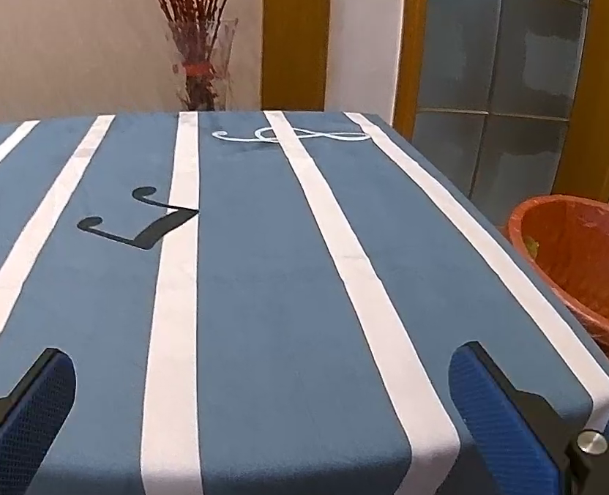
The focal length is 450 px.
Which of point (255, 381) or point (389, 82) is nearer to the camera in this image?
point (255, 381)

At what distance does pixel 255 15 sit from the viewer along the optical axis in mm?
958

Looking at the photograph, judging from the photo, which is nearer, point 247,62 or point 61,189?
point 61,189

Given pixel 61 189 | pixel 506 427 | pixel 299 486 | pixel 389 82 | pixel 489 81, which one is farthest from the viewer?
pixel 489 81

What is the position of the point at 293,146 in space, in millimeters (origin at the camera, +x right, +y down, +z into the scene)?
(-13, -125, 554)

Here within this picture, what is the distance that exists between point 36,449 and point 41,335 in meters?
0.192

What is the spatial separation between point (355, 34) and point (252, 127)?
1.937ft

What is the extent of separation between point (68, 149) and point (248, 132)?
24.2 cm

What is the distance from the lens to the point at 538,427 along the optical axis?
0.078m

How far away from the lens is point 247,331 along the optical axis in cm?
27.4

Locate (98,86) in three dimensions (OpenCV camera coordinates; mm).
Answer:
(-507, -396, 983)

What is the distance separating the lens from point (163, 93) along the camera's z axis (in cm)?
103.1

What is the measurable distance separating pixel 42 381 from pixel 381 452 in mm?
169

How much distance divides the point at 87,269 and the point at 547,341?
0.336 metres

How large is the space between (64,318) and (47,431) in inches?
7.67

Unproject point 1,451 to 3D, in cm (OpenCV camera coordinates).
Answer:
(-5.8, 4.2, 6.7)

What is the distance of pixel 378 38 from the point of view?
3.447ft

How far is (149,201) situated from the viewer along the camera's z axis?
1.337 feet

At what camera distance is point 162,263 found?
326mm

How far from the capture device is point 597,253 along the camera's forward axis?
1.698 ft

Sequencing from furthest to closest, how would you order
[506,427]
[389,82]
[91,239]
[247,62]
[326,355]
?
1. [389,82]
2. [247,62]
3. [91,239]
4. [326,355]
5. [506,427]

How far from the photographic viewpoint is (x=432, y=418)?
0.740 ft
